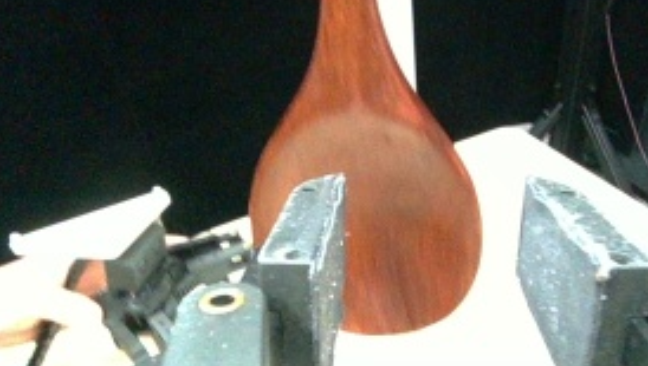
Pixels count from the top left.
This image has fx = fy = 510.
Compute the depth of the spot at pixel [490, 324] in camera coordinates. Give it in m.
0.405 m
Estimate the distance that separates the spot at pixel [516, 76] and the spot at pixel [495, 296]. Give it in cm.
116.7 cm
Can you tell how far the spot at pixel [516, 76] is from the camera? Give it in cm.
144.7 cm
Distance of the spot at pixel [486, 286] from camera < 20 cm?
No
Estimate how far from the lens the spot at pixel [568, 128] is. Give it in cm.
144.5 cm
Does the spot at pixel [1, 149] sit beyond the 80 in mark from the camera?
No
